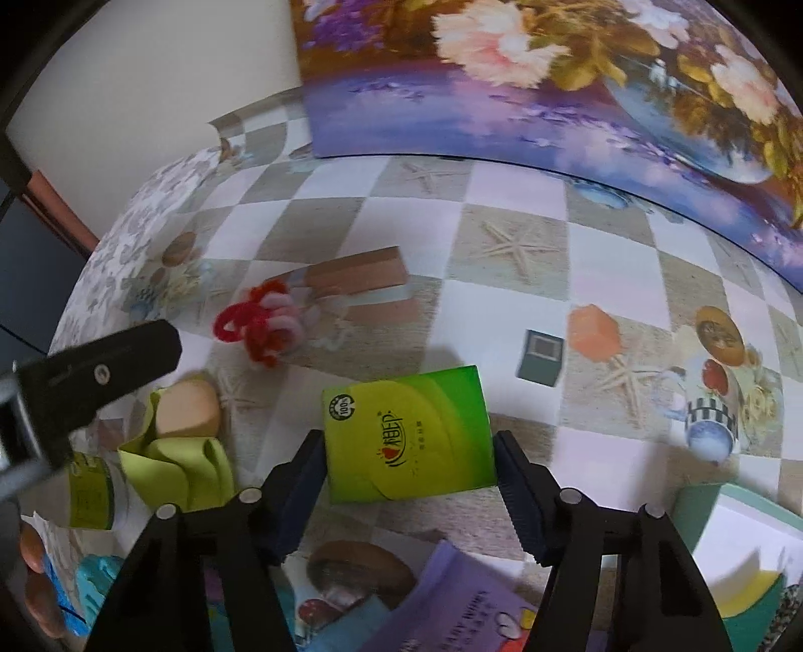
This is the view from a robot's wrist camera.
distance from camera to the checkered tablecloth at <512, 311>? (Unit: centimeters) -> Its depth is about 14.3 centimeters.
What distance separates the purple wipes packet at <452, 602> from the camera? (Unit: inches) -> About 3.3 inches from the camera.
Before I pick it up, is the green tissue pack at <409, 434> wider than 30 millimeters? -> yes
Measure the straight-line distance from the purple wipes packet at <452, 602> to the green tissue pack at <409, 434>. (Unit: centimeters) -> Best guess: 6.7 centimeters.
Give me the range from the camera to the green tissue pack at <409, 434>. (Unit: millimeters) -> Maybe 106 millimeters.
